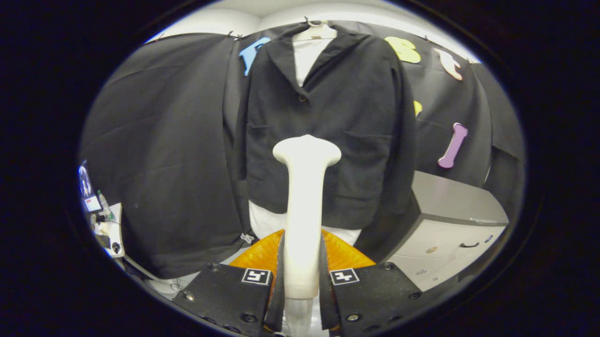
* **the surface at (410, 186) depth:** 0.278 m
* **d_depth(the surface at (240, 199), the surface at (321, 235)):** 1.002 m
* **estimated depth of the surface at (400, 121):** 0.268 m
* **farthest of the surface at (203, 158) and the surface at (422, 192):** the surface at (203, 158)
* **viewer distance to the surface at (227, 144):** 0.909 m
